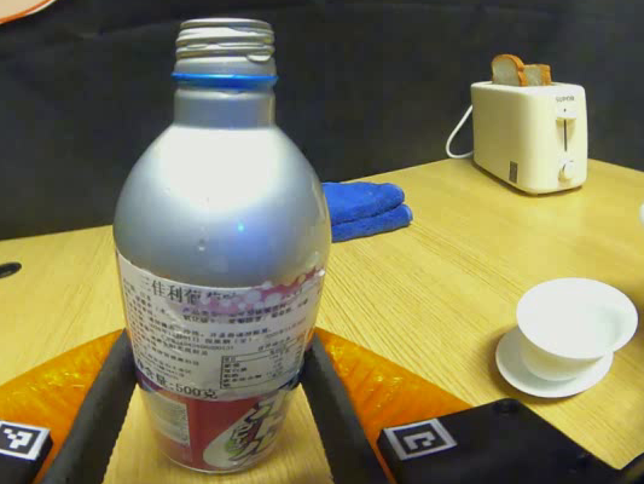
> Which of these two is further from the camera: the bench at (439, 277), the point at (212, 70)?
The bench at (439, 277).
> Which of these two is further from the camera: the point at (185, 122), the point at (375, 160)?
The point at (375, 160).
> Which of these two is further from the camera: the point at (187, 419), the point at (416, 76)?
The point at (416, 76).
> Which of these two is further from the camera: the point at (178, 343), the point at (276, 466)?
The point at (276, 466).
